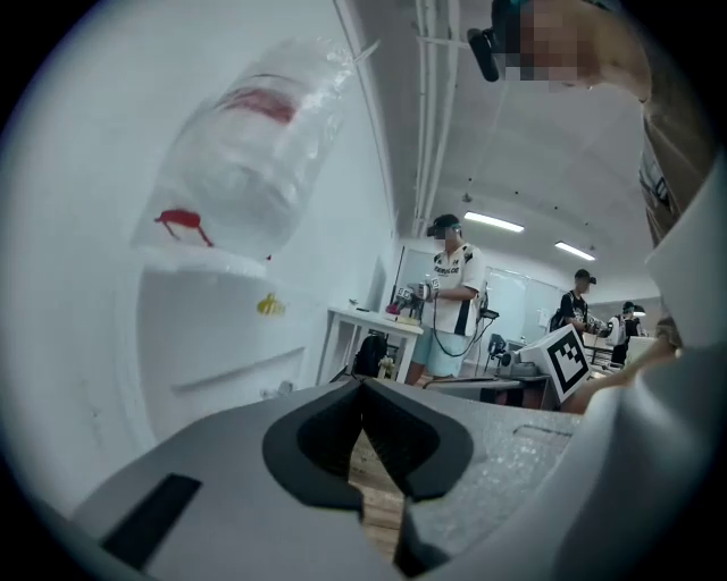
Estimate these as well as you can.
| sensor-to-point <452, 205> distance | 141.5 in |
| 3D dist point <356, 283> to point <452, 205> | 140.2 in |
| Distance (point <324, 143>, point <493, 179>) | 165.1 in |
